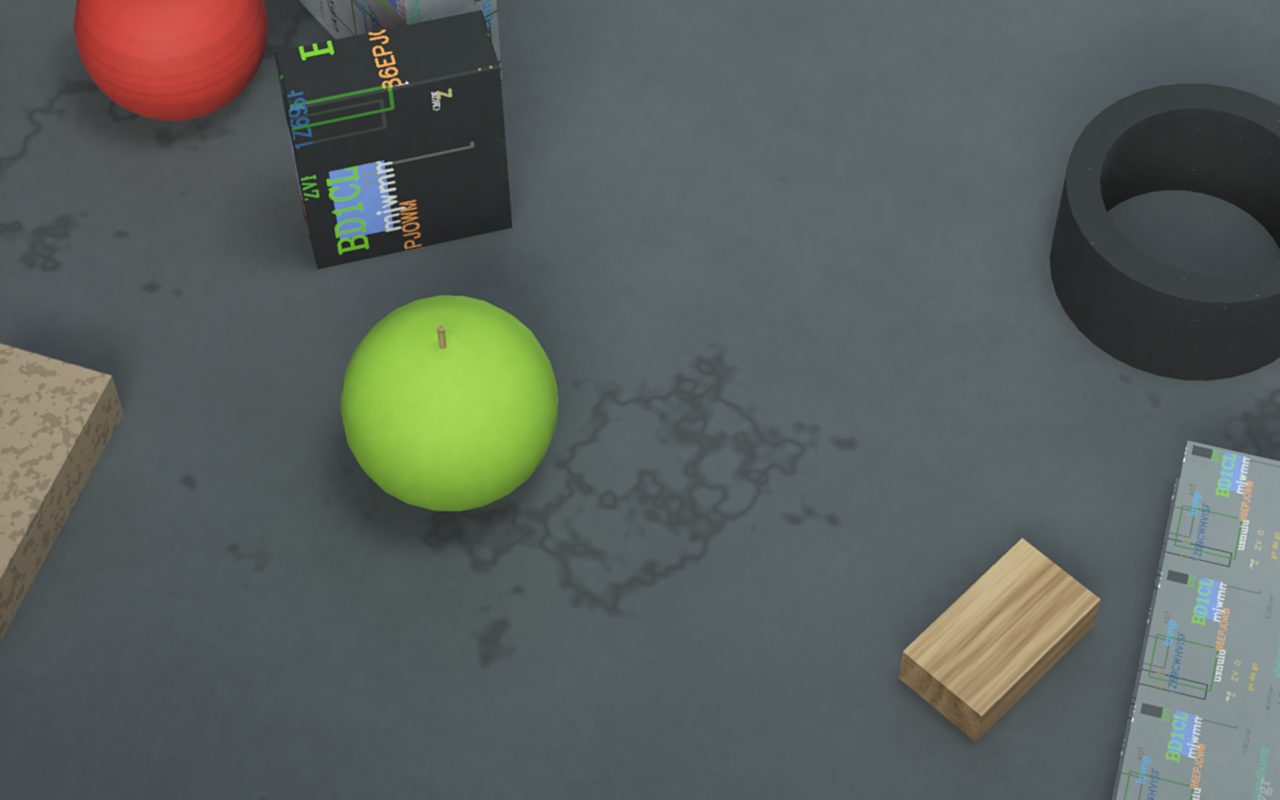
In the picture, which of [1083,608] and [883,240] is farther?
[883,240]

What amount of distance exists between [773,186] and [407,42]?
6.37 inches

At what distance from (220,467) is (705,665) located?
0.621ft

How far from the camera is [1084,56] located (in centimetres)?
104.0

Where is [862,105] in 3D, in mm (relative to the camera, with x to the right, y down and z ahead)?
(87, -115, 1027)

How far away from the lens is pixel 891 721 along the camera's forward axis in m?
0.878

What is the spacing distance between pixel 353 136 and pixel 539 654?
194 mm

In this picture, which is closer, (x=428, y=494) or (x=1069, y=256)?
(x=428, y=494)

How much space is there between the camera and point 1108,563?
911 millimetres

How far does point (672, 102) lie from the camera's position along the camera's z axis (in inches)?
40.50

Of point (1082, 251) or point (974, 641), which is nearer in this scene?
point (974, 641)

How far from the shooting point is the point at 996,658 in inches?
34.23

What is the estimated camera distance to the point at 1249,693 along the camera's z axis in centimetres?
85.4

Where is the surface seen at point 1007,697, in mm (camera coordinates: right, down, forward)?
(121, 98, 868)

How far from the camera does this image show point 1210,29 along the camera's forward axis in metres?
1.048

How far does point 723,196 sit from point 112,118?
24.1 centimetres

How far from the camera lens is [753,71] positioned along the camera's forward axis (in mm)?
1037
